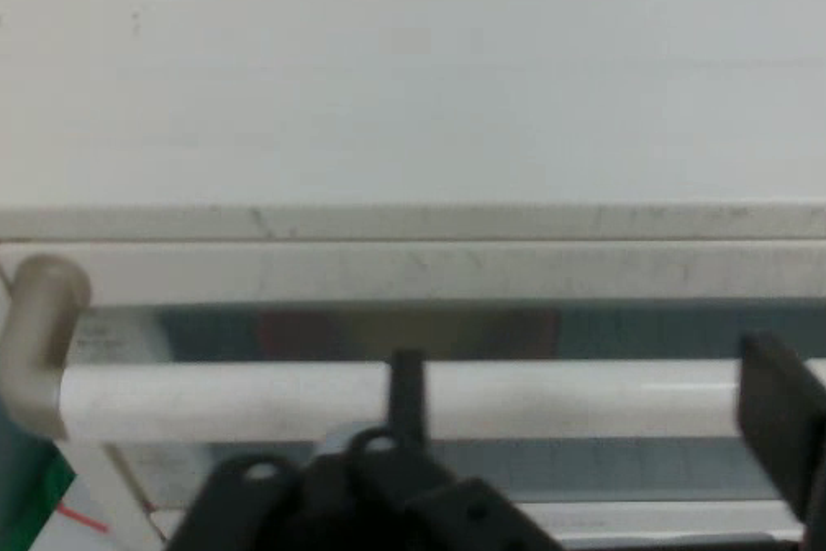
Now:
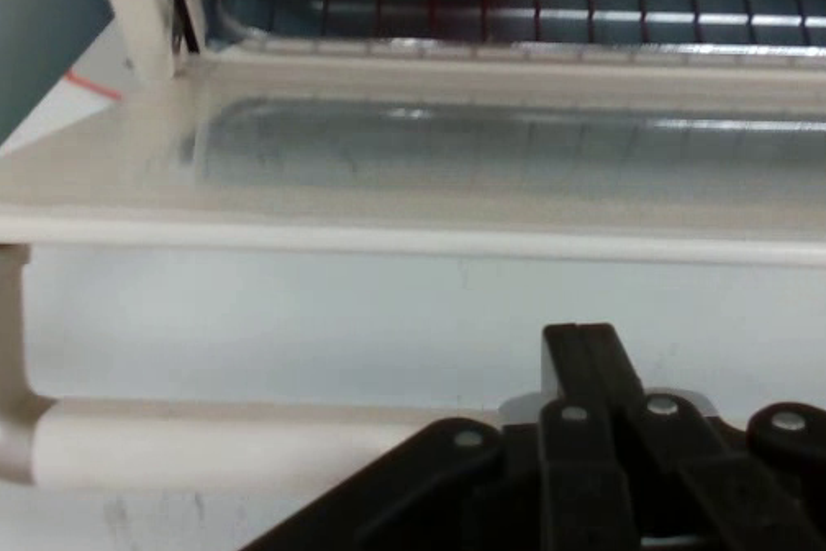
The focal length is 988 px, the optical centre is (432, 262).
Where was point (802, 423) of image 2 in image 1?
on the gripper
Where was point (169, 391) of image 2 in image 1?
out of view
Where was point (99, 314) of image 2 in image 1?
out of view
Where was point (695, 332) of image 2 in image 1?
out of view
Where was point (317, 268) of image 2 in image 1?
out of view
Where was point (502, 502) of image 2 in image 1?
moved
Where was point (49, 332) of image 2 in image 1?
out of view
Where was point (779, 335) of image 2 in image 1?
out of view
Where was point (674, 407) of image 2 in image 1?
on the gripper
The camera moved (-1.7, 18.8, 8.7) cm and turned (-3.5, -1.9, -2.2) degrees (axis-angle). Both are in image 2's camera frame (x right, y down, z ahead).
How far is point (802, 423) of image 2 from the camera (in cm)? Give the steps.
Same point in image 1: it moves with the camera, so can't triangulate
Depth ≈ 14.7 cm
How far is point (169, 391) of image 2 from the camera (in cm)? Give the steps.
Same point in image 1: out of view, so can't triangulate
Depth ≈ 40.6 cm
